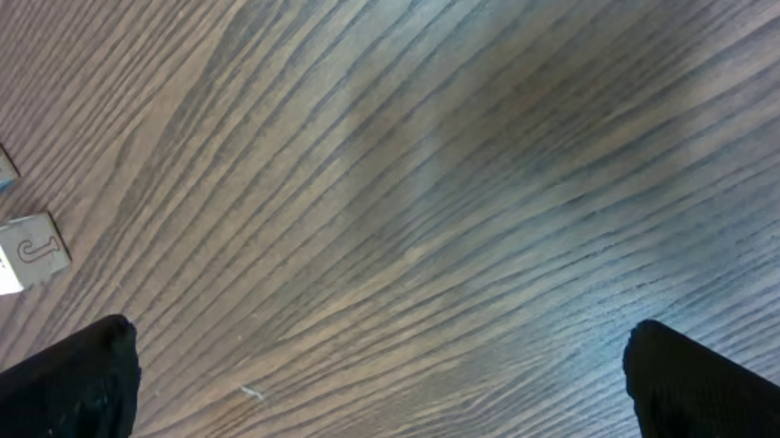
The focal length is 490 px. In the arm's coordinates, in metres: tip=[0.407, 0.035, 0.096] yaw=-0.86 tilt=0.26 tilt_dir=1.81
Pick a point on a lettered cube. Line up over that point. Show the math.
Lettered cube: at (11, 258)
Where the gripper would land: (455, 175)
Offset right in the image ≈ -0.208 m
Offset up in the image ≈ -0.052 m
Image right, in the arm's axes = (cos(yaw), sin(yaw)) = (cos(-0.86), sin(-0.86)) = (0.652, -0.758)
Image up, in the arm's axes = (-sin(yaw), cos(yaw)) = (0.758, 0.652)
Move = offset right * image right + offset up * image up = -0.208 * (0.652, -0.758) + (-0.052) * (0.758, 0.652) = (-0.175, 0.124) m
New position = tip + move = (0.407, 0.035) + (-0.175, 0.124) = (0.232, 0.159) m
Distance to move = sqrt((-0.175)^2 + 0.124^2) = 0.214 m
Already lined up (within 0.02 m)? 0.214 >= 0.02, so no
